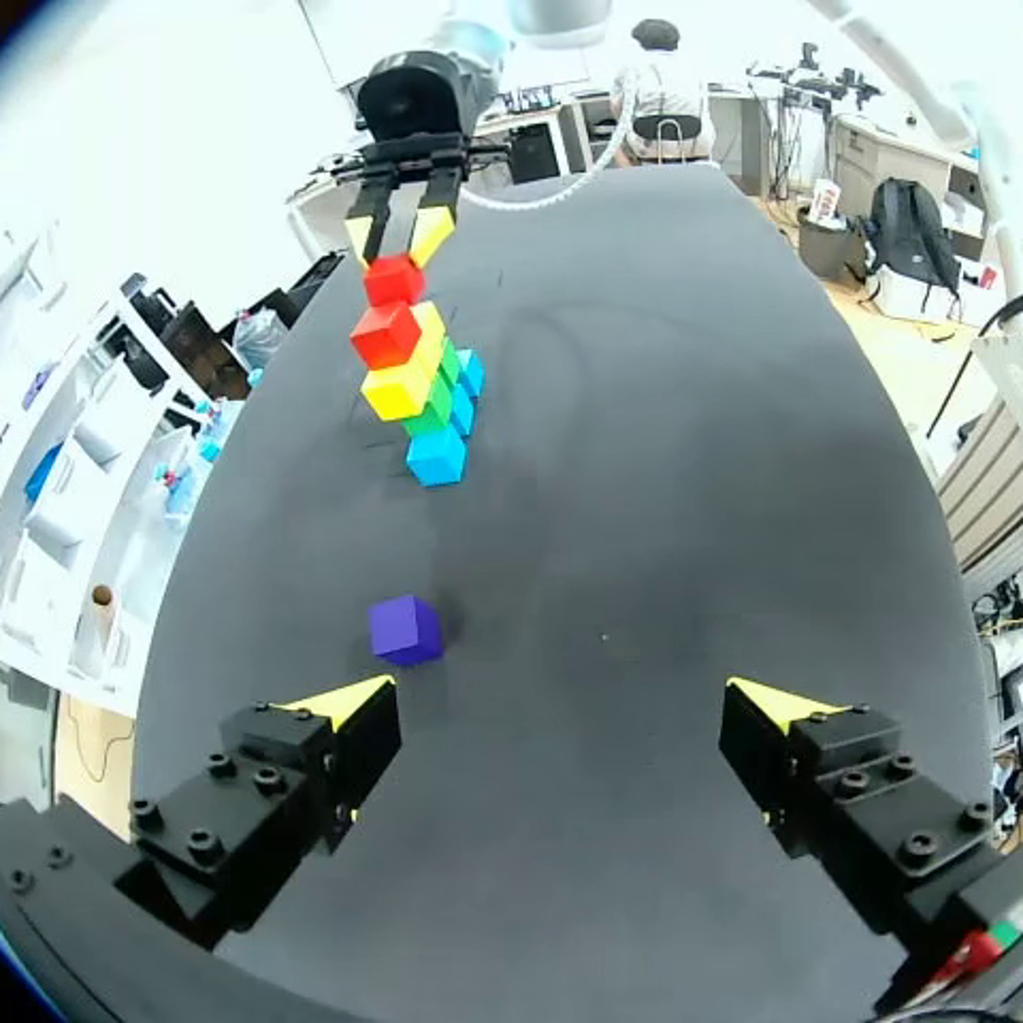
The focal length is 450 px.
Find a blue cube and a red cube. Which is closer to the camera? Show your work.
Blue cube: at (435, 459), depth: about 29.3 cm
Red cube: at (388, 331), depth: about 23.0 cm
Comparison: 23.0 < 29.3
Answer: red cube
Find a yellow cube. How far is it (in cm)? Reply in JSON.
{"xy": [397, 393], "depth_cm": 25.2}
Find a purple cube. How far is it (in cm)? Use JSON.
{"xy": [406, 634], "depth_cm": 22.8}
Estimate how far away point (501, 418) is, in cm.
33.6
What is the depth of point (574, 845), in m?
0.181
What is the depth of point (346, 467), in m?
0.349
